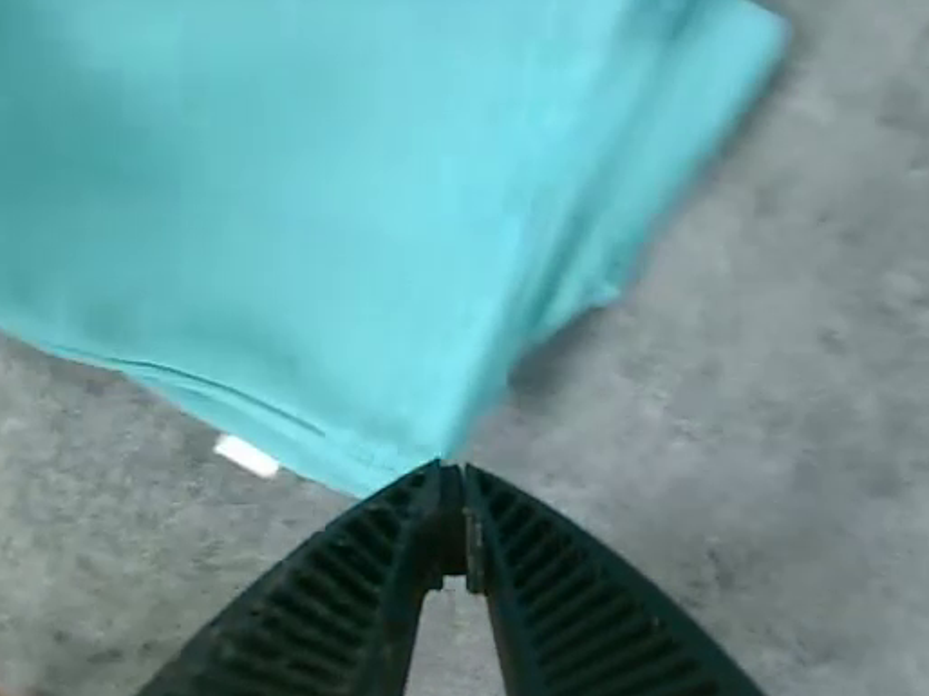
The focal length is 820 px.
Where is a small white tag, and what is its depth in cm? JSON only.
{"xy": [244, 456], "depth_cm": 22.2}
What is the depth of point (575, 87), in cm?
17.6
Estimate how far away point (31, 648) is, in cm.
24.9
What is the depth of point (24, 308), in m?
0.205
